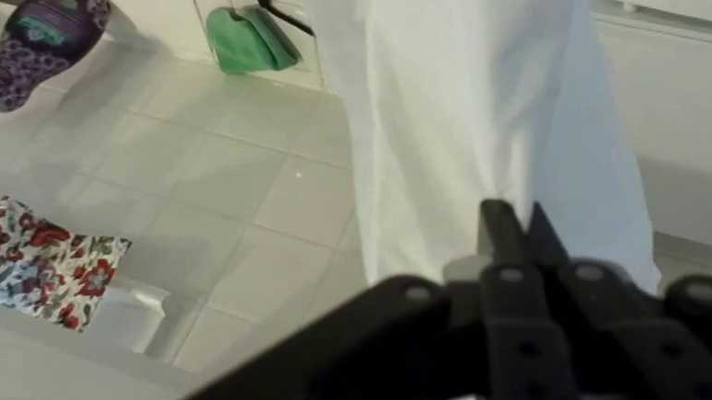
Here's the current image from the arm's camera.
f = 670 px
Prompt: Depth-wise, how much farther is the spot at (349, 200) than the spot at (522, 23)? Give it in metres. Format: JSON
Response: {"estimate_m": 0.667}

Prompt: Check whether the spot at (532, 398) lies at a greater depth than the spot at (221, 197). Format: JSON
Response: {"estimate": false}

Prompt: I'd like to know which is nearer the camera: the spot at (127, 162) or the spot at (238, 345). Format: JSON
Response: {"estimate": "spot at (238, 345)"}

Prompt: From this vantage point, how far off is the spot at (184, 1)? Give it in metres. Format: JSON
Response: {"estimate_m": 0.885}

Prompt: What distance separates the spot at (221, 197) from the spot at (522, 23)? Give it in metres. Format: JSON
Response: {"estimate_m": 0.714}

